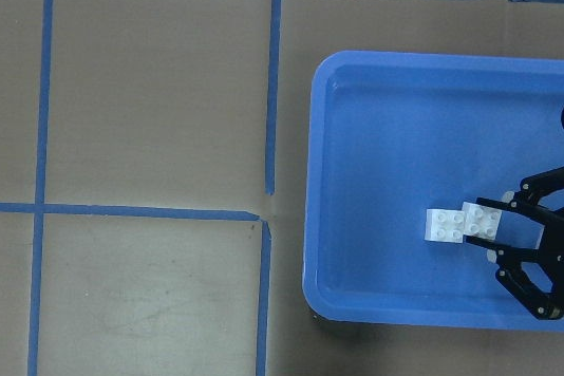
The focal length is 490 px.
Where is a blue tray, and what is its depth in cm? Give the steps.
Position in the image: (414, 133)
Opposite edges: (449, 326), (462, 56)
Size in pixels = √((462 − 449)² + (326 − 56)²) = 270 px
Physical size ≈ 26.6 cm
Depth = focal length × physical size / size in pixels = 490 × 26.6 / 270 = 48.3 cm
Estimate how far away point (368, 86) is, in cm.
51.0
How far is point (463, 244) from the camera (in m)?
0.509
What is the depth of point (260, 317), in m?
0.514
